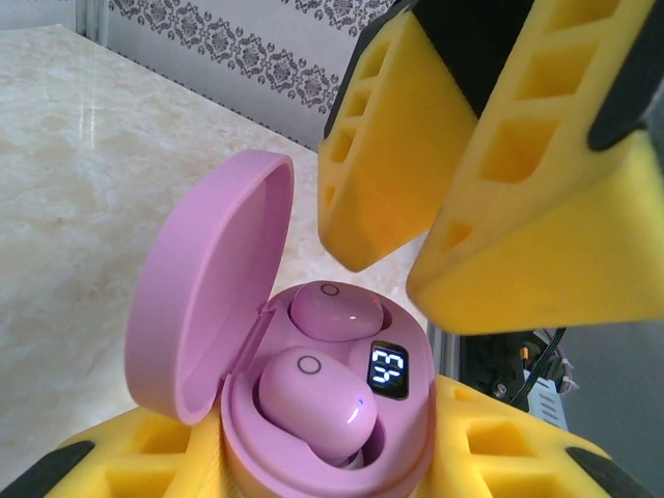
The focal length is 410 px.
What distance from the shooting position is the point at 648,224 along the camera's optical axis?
5.0 centimetres

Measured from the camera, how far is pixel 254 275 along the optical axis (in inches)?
3.87

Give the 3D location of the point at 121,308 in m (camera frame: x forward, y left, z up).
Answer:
(0.320, 0.160, -0.044)

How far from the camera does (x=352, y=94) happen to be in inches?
4.42

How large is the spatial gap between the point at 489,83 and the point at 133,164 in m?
0.445

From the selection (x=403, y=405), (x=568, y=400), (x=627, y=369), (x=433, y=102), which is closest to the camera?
(x=403, y=405)

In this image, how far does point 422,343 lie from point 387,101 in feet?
0.195

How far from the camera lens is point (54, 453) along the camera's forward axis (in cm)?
5.9

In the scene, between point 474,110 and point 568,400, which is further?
point 568,400

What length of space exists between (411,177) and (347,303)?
1.58 inches

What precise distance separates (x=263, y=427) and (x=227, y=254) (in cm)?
3.4

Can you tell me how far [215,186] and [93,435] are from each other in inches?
1.73

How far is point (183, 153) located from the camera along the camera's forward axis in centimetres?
52.2

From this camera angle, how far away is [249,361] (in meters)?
0.079

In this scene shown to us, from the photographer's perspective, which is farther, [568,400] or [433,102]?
[568,400]

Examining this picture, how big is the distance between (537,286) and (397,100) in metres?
0.062

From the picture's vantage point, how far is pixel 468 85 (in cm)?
11.1

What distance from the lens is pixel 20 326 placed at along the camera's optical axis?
279 mm

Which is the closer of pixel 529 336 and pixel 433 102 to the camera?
pixel 433 102

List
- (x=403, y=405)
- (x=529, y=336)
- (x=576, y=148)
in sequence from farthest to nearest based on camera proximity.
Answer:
(x=529, y=336)
(x=403, y=405)
(x=576, y=148)

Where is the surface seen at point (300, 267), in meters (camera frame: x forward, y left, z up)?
(0.439, 0.026, -0.016)

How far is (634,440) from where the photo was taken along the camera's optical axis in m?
0.426

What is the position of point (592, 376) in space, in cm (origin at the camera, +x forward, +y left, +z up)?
(48.5, -32.2, -14.9)
